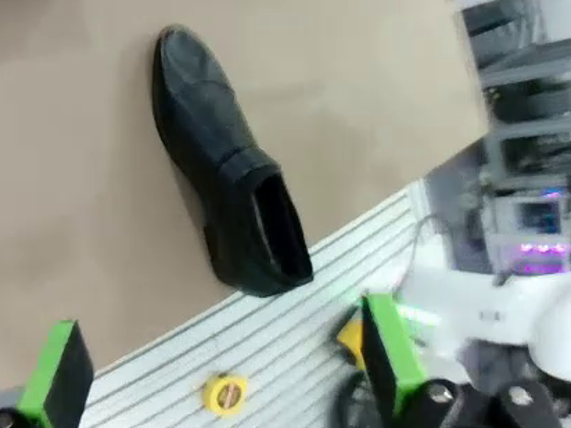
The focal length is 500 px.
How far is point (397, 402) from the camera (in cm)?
9.9
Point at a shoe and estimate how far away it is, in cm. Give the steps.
Location: (257, 245)
Opposite edges: (169, 28), (277, 294)
Size in pixels = √((277 - 169)² + (294 - 28)²) = 287 px
True size ≈ 26.9 cm
Distance from the camera = focal length · true size / size in pixels = 500 · 26.9 / 287 = 46.9 cm
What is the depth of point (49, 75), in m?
0.43
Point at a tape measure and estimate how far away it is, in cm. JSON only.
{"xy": [225, 391], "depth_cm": 65.8}
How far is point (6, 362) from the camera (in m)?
0.39
